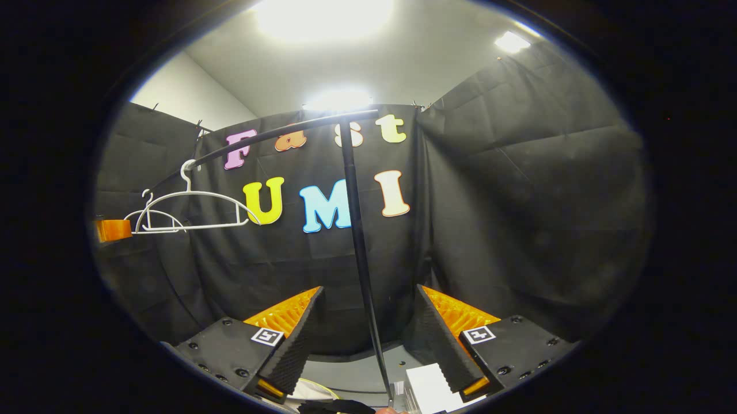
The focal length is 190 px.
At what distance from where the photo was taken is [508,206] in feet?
1.874

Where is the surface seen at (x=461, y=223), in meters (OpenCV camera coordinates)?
(0.422, 0.064, 0.778)

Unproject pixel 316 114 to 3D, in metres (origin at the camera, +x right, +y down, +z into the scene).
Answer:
(-0.395, -0.809, 1.135)

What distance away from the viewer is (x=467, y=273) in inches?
27.82

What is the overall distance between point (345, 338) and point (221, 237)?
40.65 inches

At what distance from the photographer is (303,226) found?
0.990 metres

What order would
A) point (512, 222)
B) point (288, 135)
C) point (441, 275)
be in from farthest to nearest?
point (288, 135), point (441, 275), point (512, 222)

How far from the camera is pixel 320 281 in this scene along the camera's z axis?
920 mm

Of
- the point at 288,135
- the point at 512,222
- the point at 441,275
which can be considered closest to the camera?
the point at 512,222

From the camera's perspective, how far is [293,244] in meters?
0.961

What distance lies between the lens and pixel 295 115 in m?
1.126

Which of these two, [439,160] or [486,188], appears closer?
[486,188]

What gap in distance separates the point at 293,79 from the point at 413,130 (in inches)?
92.15

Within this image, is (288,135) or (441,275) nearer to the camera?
(441,275)

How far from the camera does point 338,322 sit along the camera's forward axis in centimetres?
86.9

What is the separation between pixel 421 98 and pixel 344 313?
3463 mm

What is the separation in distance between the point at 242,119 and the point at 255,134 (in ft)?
7.570

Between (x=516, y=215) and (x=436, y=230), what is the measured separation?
42.8 centimetres

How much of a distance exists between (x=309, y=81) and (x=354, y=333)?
3401 mm

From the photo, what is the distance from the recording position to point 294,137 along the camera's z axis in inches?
43.34

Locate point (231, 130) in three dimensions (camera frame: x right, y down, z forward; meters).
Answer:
(-1.162, -0.767, 1.068)

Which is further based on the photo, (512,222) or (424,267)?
(424,267)

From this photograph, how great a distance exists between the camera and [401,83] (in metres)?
2.188
